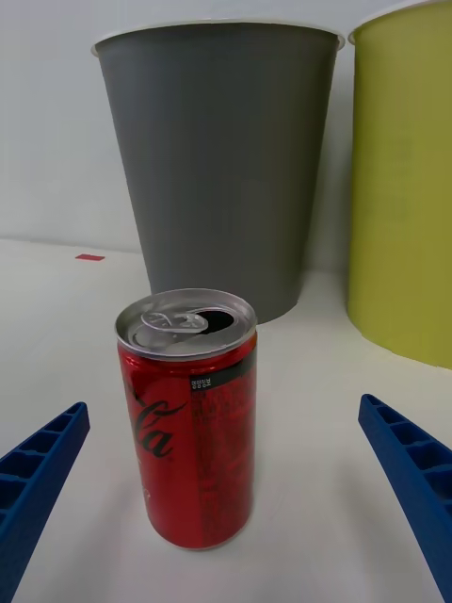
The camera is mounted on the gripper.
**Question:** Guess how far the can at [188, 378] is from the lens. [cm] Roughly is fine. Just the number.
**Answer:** 12

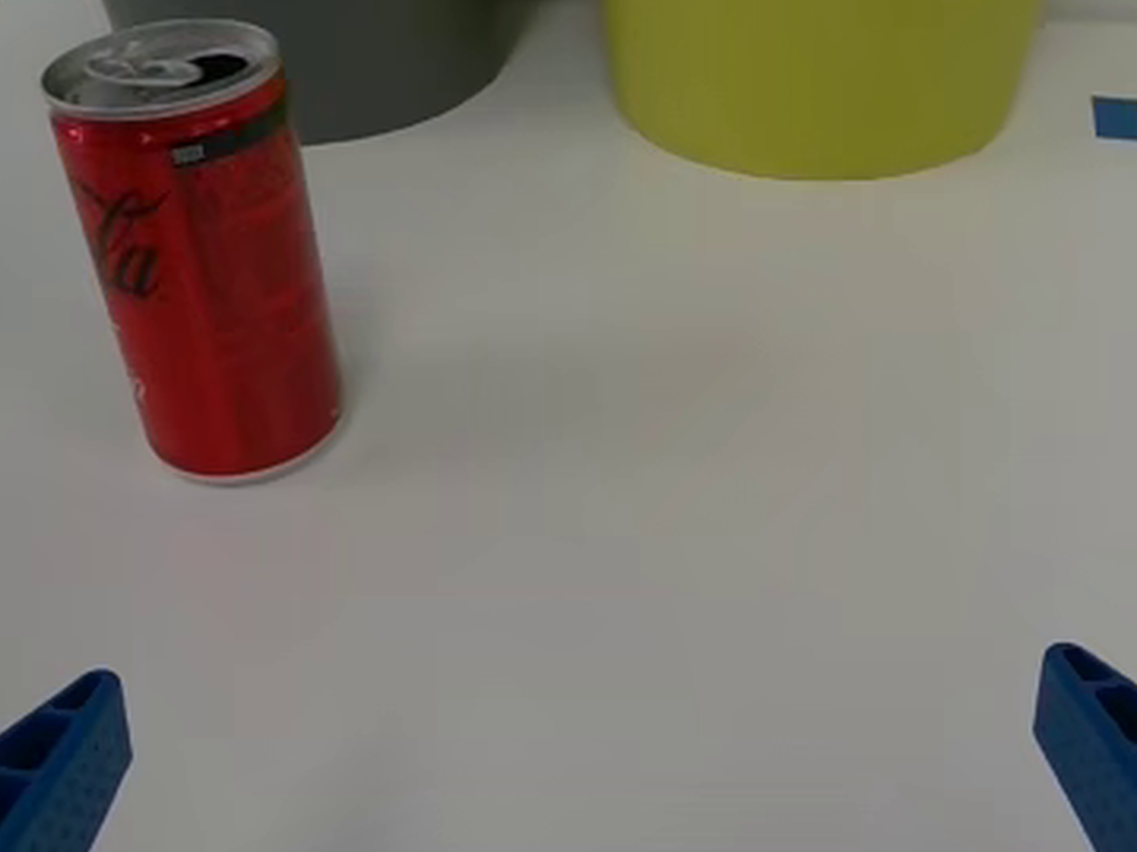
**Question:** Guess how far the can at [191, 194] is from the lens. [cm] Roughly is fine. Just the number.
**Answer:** 26

